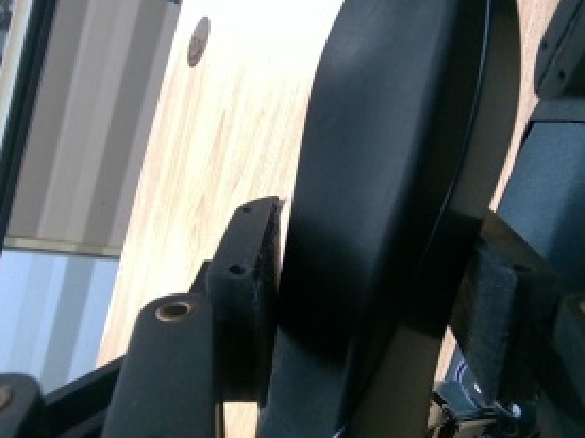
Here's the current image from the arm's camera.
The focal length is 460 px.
Looking through the camera, the spot at pixel column 462, row 260 is about 7.2 centimetres away.
The straight-line distance between the spot at pixel column 524, row 283 and the spot at pixel column 403, row 118 is 3.1 centimetres.
The picture puts the spot at pixel column 139, row 43 at a depth of 147.9 centimetres.
